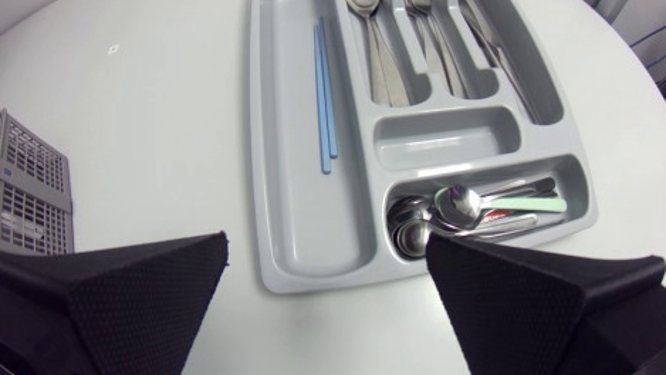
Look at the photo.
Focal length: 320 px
> How far away from the viewer does the blue stick at 321,97 sit (centimeters)? Answer in JSON.
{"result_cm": 29.3}
> Which of pixel 504,296 and the spoon at 369,19 is at the front, depth-wise? Answer in JSON.
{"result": "pixel 504,296"}
> Check: pixel 74,186 nearer than 18cm to camera? Answer in JSON.
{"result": false}
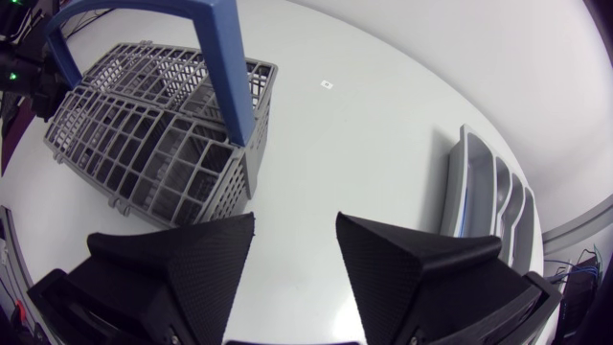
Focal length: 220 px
> How far away from the viewer does the grey drawer organizer at 479,202 sit (centimeters)? Answer in JSON.
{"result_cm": 25.7}
> Which of pixel 297,202 and pixel 204,258 is at the front, depth-wise? Answer in JSON.
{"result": "pixel 204,258"}
> Check: pixel 369,47 nearer than 20cm to camera? Answer in JSON.
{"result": false}
